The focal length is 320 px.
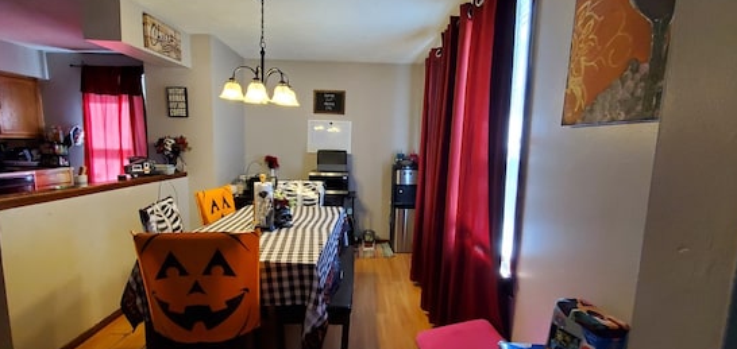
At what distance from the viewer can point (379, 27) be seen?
278 centimetres

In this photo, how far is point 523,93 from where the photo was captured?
153 cm

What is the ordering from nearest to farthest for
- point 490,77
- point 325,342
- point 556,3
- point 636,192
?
point 636,192
point 556,3
point 490,77
point 325,342

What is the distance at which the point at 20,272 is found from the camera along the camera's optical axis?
1598 millimetres

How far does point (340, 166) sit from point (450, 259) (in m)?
2.18

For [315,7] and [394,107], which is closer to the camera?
[315,7]

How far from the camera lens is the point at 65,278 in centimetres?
183

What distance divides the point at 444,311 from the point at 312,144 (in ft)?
8.70

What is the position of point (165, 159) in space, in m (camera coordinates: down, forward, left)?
(-0.15, 3.23, 2.09)

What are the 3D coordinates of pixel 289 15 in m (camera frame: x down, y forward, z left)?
(-1.26, 2.55, 0.63)

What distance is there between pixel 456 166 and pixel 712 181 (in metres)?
1.69

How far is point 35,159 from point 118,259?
2965 millimetres

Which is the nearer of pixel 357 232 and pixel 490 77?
pixel 490 77

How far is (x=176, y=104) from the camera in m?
3.15

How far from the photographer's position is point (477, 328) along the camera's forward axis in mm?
1541

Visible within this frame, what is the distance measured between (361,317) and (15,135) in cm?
462

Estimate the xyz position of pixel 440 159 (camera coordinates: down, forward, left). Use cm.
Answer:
(-11, 242, -54)

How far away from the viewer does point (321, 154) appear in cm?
403

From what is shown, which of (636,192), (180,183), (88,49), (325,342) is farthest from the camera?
(88,49)

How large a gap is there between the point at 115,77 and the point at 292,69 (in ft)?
7.17

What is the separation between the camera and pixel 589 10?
3.45 ft

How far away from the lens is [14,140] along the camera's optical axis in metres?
3.91

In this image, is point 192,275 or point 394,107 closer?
point 192,275
